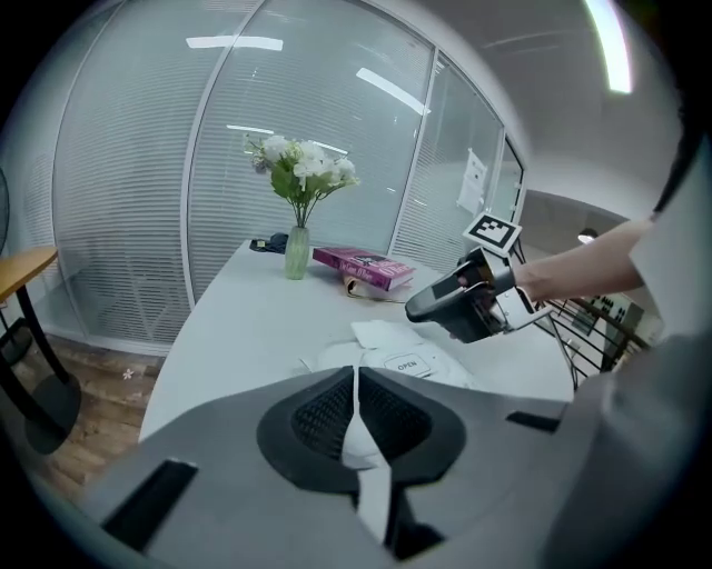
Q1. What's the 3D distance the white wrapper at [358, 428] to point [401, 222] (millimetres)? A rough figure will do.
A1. 1049 millimeters.

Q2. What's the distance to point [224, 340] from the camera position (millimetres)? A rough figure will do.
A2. 180 millimeters.

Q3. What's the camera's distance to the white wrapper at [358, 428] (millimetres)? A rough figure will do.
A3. 118 millimeters.

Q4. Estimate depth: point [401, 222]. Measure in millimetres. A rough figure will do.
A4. 989 millimeters.

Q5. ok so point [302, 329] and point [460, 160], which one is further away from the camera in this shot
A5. Point [460, 160].

